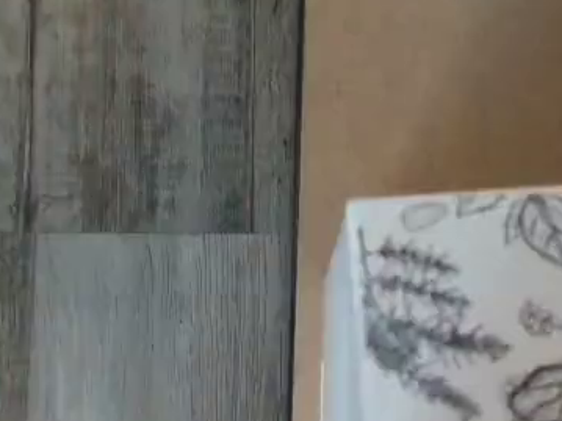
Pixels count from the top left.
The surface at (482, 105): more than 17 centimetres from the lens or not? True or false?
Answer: true
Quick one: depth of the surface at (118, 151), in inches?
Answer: 14.6 inches
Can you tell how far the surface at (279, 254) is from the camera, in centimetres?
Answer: 36.5 centimetres
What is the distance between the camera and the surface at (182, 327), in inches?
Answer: 14.3 inches
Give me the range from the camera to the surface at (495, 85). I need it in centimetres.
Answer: 29.8 centimetres
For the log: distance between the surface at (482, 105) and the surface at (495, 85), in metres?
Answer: 0.008 metres
